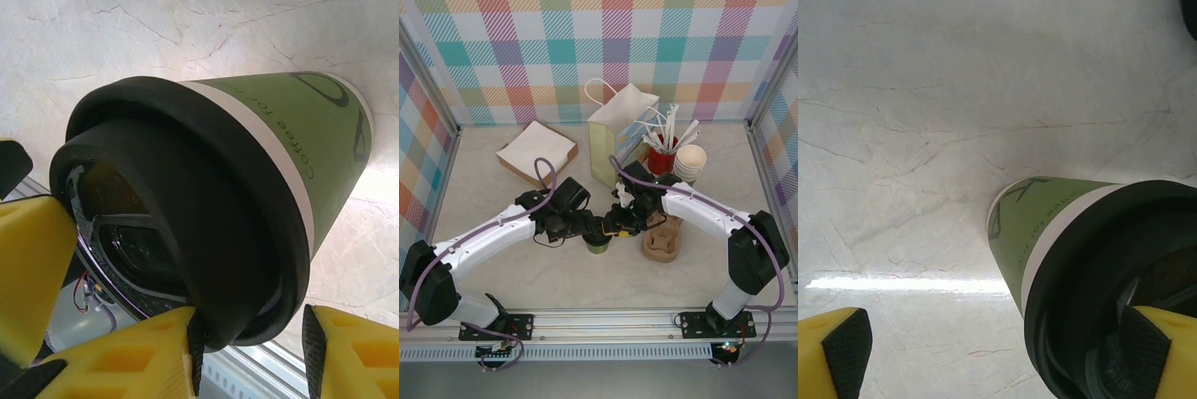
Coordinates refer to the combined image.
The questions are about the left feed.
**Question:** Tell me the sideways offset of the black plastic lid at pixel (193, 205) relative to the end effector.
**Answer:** Left by 1.3 cm.

